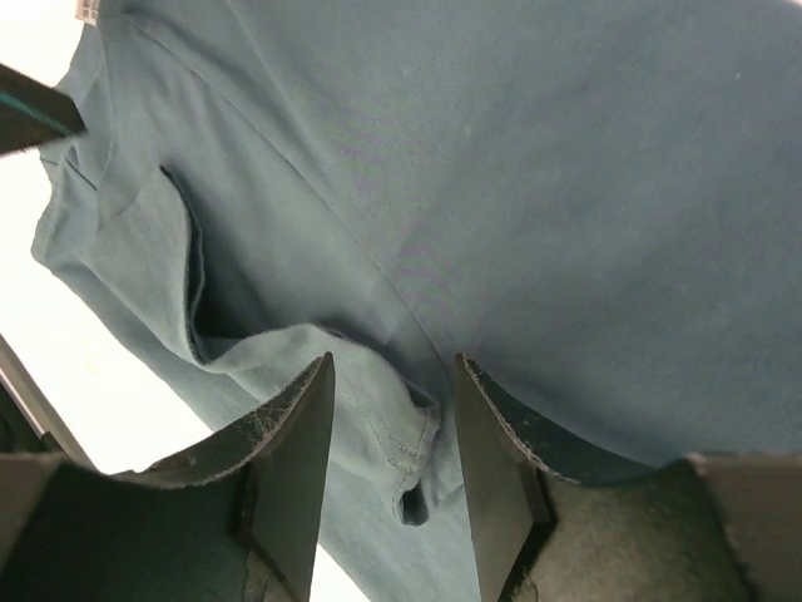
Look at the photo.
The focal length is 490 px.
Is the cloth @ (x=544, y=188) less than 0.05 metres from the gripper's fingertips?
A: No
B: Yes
A
